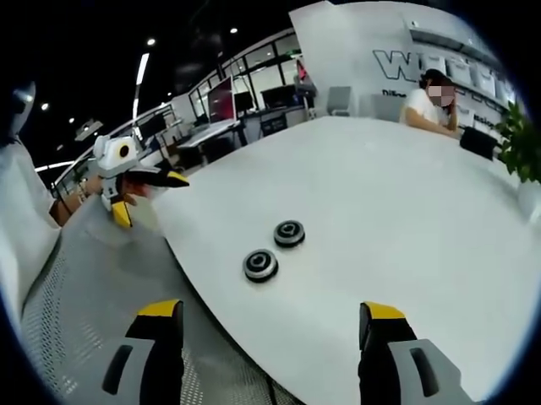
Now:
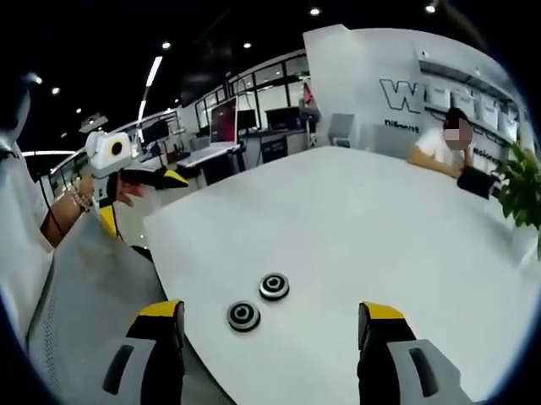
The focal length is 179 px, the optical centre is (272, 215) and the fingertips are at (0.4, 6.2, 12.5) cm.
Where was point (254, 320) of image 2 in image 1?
[271, 268]
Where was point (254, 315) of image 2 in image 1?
[271, 262]
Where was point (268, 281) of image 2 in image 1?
[283, 228]
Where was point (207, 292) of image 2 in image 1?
[220, 251]
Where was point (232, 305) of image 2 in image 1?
[248, 255]
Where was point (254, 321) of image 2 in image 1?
[271, 268]
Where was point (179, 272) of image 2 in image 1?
[190, 241]
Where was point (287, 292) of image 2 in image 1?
[303, 238]
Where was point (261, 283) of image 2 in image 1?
[276, 231]
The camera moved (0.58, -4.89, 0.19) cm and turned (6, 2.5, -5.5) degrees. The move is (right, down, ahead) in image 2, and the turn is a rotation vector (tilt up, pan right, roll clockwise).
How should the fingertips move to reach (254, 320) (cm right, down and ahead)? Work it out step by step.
Same point in image 1: (271, 268)
Lens distortion: too large to triangulate
Depth ≈ 19.4 cm
Right of the camera ≈ -2.2 cm
Down from the camera ≈ 13.0 cm
Offset = (right, down, depth) - fingertips = (-2.2, 13.0, 19.4) - (0.4, 6.2, 12.5) = (-2.6, 6.8, 6.9) cm
Between the fingers? no
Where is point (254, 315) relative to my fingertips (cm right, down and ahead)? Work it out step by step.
Same point in image 1: (271, 262)
Lens distortion: too large to triangulate
Depth ≈ 19.9 cm
Right of the camera ≈ -2.2 cm
Down from the camera ≈ 12.5 cm
Offset = (right, down, depth) - fingertips = (-2.2, 12.5, 19.9) - (0.4, 6.2, 12.5) = (-2.6, 6.3, 7.4) cm
Between the fingers? no
